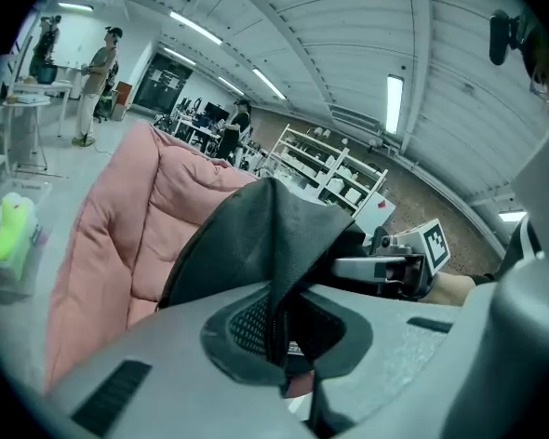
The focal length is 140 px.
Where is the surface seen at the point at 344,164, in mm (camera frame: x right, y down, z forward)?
(1676, -1318, 2984)

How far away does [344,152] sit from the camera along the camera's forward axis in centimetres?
286.2

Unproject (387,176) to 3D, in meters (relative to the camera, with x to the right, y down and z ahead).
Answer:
(2.735, -1.028, 2.735)

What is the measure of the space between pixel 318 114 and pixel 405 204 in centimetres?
342.8

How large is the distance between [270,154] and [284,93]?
6.803 ft

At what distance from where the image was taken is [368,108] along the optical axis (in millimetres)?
2090

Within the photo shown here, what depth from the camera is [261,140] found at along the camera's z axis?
4.429 meters

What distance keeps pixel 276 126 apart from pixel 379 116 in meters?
3.113

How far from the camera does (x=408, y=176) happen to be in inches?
96.33

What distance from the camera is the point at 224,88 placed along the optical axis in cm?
409.9

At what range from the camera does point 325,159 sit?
3.257 meters

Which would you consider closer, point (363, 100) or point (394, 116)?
point (394, 116)

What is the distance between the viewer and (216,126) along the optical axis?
2.120 m

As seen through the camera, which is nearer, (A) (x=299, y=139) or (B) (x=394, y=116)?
(B) (x=394, y=116)

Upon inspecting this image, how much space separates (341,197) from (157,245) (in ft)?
10.734

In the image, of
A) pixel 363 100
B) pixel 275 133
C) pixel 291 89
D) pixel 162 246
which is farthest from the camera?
pixel 275 133

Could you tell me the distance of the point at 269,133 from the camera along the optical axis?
4.283 m

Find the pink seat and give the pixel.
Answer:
(138, 218)
